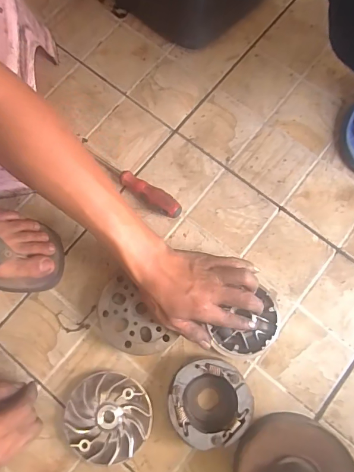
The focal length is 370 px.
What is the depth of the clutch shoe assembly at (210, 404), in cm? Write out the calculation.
Opposite edges: (208, 358), (208, 450)
Physical size ≈ 11.6 cm
Size in pixels = 450 − 358 = 92 px
Depth = focal length × physical size / size in pixels = 370 × 11.6 / 92 = 46.7 cm
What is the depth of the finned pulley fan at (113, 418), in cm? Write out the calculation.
Opposite edges: (108, 370), (108, 465)
Physical size ≈ 12.1 cm
Size in pixels = 465 − 370 = 95 px
Depth = focal length × physical size / size in pixels = 370 × 12.1 / 95 = 47.1 cm
